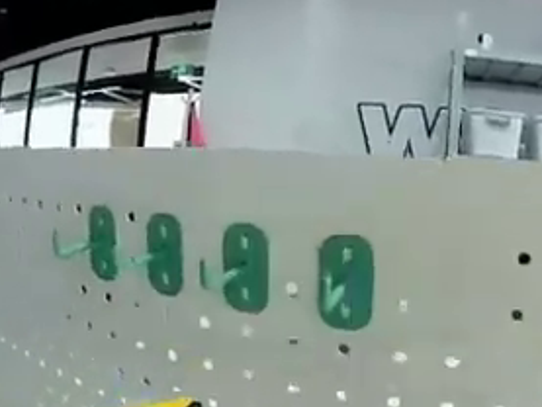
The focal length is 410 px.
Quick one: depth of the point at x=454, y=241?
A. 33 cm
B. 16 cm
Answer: B
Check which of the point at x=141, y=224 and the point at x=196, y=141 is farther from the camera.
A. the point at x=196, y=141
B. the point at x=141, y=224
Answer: A
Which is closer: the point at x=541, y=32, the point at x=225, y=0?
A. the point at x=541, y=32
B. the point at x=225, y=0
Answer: A
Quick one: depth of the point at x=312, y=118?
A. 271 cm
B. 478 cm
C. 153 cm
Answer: A
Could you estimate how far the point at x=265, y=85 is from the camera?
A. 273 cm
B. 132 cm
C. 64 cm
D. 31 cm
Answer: A
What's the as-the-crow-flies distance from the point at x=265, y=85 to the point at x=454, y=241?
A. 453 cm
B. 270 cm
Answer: B
